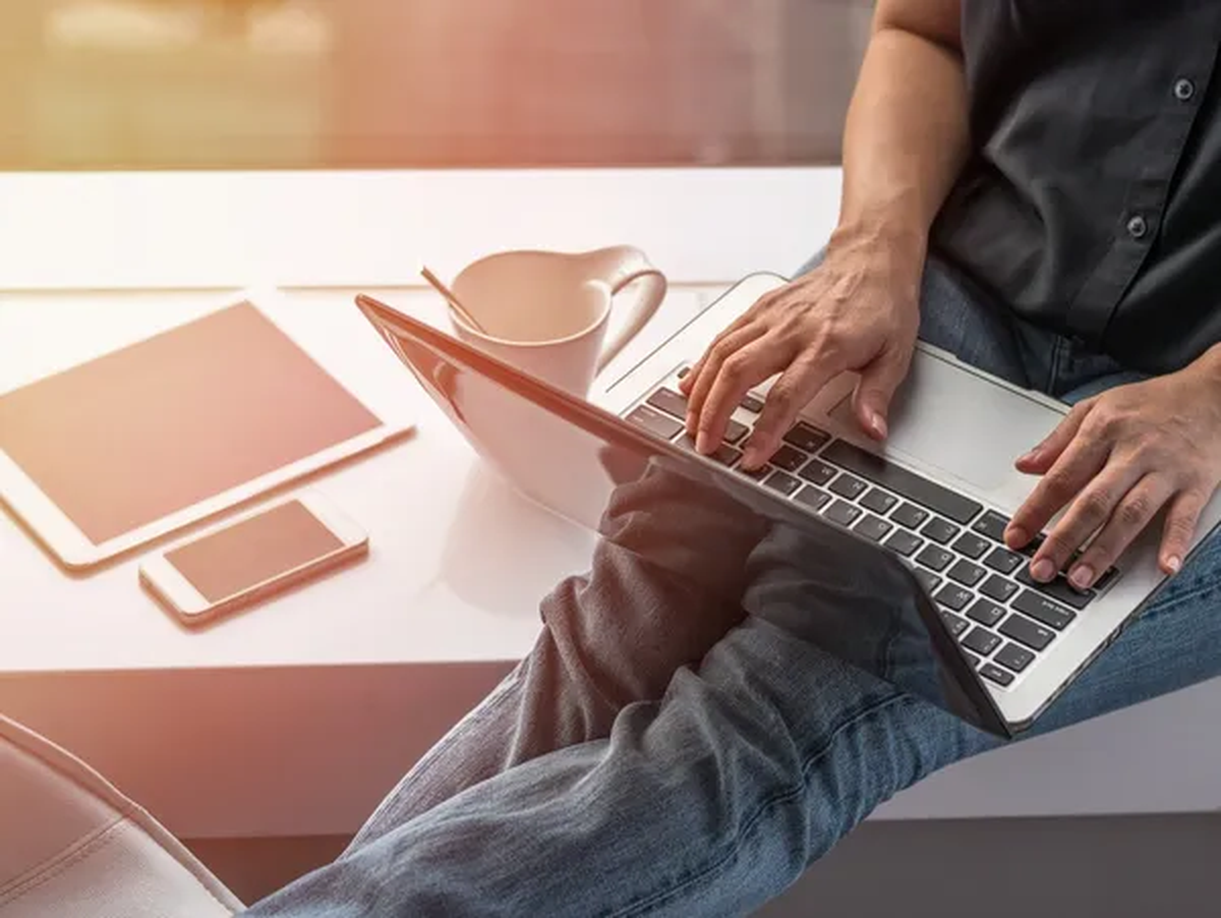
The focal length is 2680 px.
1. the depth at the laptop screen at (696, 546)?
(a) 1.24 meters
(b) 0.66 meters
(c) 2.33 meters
a
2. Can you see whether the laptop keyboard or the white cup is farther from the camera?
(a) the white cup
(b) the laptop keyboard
a
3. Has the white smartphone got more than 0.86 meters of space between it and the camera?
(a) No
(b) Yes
b
